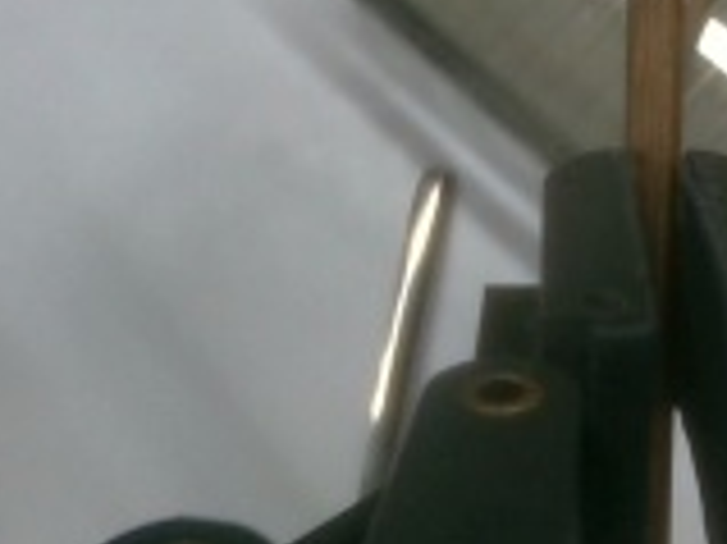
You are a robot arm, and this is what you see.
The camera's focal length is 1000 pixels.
Estimate the distance from the camera to pixel column 573, row 368. Measure in centimeters. Round it. 7
please estimate depth for pixel column 276, row 331
Measure in centimeters. Round it. 26
Not the pixel distance, the real one: how far is pixel column 25, row 2 from pixel column 331, row 468, in centimeters? Round it. 18
does pixel column 25, row 2 sit further than 20 centimeters away from the lens
Reply YES or NO. YES.
